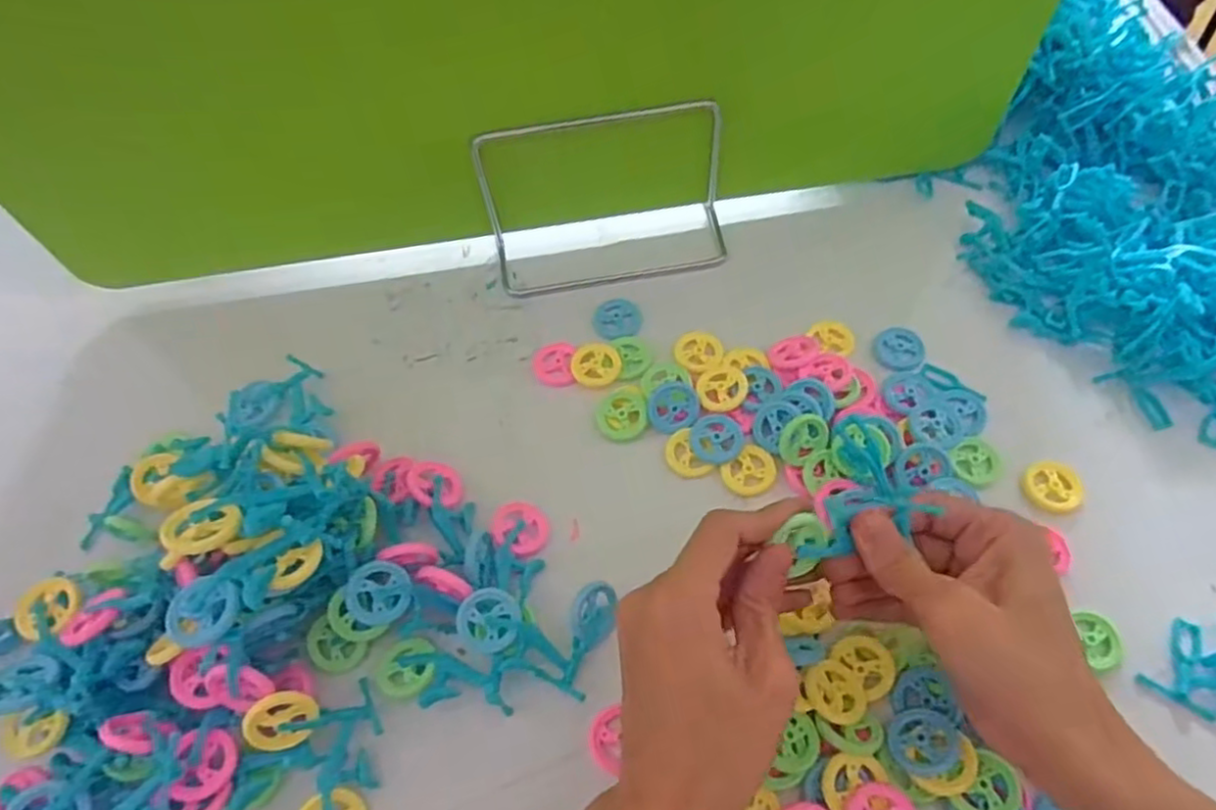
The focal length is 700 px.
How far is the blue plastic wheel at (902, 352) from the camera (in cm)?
42.3
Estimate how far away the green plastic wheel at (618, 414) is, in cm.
40.3
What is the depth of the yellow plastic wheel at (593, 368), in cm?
42.2
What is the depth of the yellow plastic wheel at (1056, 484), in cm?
37.5
